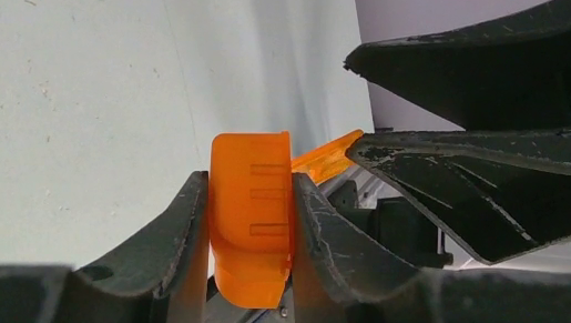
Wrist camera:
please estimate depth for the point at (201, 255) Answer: 10.4 cm or so.
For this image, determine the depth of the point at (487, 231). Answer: 20.0 cm, roughly.
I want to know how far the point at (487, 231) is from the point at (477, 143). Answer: roughly 4.9 cm
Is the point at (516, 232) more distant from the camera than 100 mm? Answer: Yes
